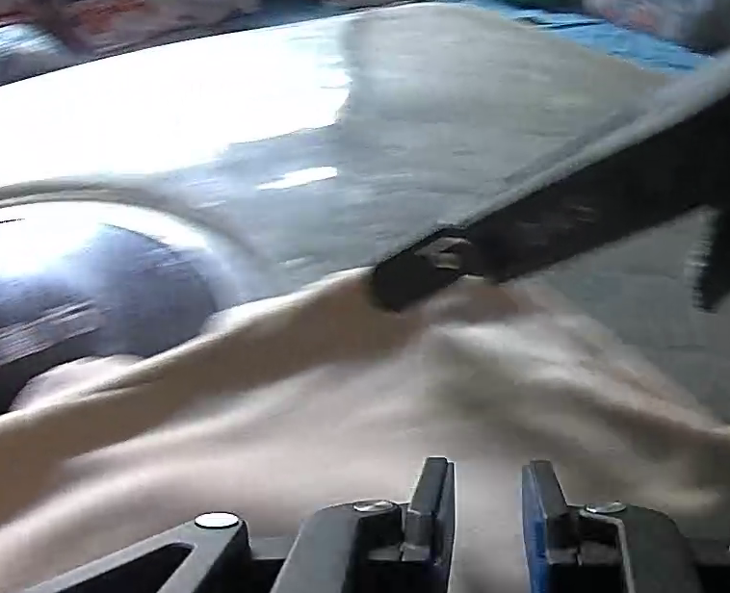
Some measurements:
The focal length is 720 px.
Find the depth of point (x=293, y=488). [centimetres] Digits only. 18.1
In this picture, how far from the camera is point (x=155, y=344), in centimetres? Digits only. 26.6
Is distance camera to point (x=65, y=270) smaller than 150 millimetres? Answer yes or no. no
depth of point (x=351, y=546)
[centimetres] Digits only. 9.2
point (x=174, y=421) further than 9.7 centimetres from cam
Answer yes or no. yes
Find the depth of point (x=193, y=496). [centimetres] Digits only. 17.7
